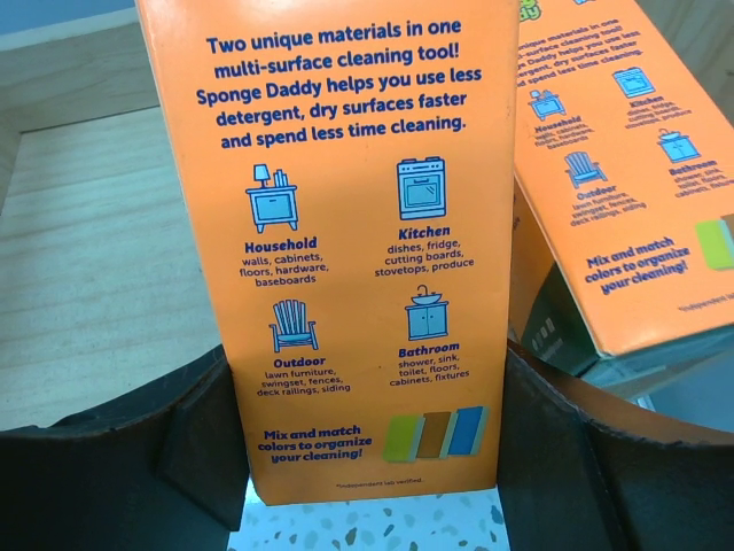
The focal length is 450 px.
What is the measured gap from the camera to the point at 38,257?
0.234 meters

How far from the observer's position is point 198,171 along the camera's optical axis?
3.59 inches

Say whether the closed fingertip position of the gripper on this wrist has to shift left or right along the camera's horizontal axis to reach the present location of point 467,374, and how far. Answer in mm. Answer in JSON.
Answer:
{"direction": "right", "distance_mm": 24}

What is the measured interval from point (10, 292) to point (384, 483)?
0.221 meters

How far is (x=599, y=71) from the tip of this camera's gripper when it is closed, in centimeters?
11.9

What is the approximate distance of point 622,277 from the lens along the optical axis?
0.400 ft

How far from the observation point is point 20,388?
205 mm

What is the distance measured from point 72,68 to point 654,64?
276mm

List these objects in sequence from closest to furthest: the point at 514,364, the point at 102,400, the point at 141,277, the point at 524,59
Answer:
the point at 514,364 < the point at 524,59 < the point at 102,400 < the point at 141,277

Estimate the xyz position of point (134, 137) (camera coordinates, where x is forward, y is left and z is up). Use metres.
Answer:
(0.262, 0.141, 0.085)

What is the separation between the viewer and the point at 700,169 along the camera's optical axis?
0.133 meters

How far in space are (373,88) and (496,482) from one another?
0.107m

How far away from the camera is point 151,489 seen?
0.073 m

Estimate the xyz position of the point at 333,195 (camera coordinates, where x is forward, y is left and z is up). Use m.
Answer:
(0.094, 0.009, 0.018)

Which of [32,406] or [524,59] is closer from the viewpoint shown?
[524,59]

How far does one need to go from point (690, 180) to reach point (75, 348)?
25.4cm

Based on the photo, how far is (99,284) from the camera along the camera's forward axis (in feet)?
0.730

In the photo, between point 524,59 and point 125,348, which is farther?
point 125,348

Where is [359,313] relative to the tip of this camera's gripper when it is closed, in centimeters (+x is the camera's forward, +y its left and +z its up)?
(-4.5, 0.2, 1.1)

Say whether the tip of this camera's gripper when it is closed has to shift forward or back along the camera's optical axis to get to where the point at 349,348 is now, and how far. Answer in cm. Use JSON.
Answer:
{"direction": "back", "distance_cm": 4.1}

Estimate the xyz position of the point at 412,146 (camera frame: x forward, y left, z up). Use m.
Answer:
(0.091, -0.007, 0.027)

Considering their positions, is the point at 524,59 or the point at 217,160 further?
the point at 524,59

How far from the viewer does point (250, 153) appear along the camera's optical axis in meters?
0.090

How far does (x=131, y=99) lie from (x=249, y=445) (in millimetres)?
235

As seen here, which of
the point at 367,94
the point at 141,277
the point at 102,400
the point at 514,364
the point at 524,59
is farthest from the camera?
the point at 141,277

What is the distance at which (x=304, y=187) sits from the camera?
0.306ft

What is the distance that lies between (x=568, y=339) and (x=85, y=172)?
26.7 cm
